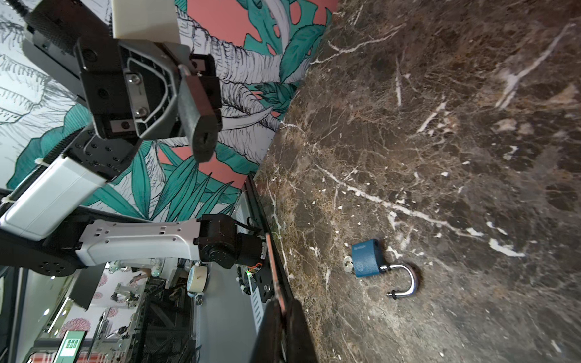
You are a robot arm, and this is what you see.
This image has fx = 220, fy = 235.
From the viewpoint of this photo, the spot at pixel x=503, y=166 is 7.9 inches away.
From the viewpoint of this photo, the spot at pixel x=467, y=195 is 8.5 inches away.
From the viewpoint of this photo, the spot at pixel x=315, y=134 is 18.5 inches away.
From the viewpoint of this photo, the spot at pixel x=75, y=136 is 10.5 inches away.
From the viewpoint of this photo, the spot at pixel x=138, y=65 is 6.0 inches away.
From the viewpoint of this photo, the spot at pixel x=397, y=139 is 11.8 inches away.
